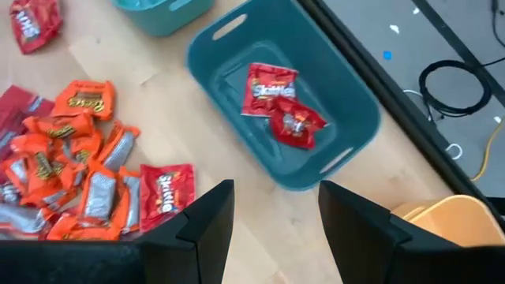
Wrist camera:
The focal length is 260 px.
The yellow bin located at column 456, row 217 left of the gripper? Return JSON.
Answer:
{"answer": false}
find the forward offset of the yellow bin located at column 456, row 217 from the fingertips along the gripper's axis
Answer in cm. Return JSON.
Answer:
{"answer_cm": 15.9}
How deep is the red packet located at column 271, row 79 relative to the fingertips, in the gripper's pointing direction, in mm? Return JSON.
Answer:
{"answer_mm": 252}
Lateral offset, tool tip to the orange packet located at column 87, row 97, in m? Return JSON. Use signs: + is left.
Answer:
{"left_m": 0.220}
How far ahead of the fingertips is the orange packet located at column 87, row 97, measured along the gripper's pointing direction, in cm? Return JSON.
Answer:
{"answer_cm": 22.0}
